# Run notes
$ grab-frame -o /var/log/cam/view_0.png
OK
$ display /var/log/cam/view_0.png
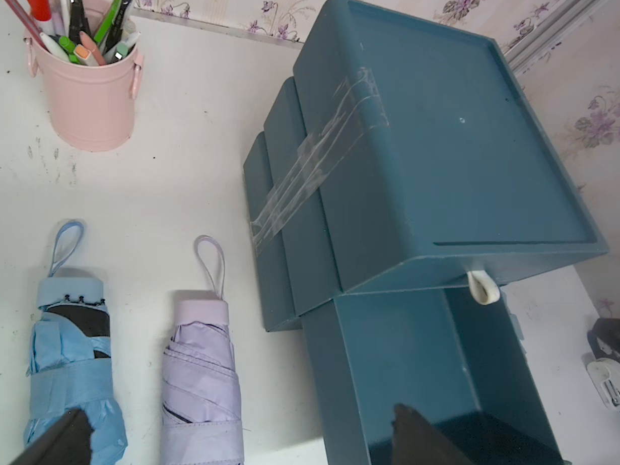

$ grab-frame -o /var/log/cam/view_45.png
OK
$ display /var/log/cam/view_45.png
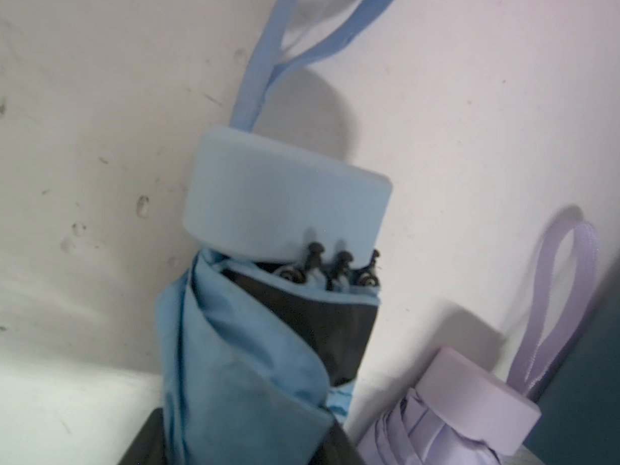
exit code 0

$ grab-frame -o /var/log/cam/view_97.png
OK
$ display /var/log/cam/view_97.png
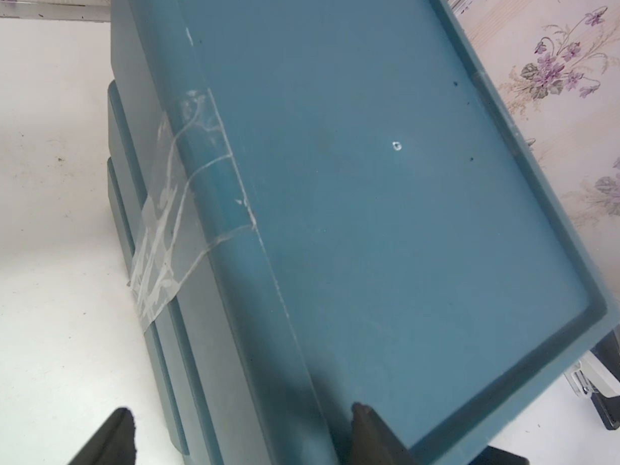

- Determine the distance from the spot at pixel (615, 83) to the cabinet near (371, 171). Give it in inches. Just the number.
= 26.1
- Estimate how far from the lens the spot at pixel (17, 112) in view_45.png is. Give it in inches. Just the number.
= 2.6
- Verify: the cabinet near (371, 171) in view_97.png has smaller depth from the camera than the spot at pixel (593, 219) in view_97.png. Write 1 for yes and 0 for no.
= 1
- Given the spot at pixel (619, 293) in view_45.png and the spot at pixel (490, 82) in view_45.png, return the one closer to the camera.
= spot at pixel (490, 82) in view_45.png
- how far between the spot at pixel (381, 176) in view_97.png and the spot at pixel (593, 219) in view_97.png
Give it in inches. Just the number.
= 26.6
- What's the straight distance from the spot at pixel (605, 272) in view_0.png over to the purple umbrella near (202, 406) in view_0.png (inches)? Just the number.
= 31.6
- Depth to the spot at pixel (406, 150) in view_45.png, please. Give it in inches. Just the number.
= 4.7
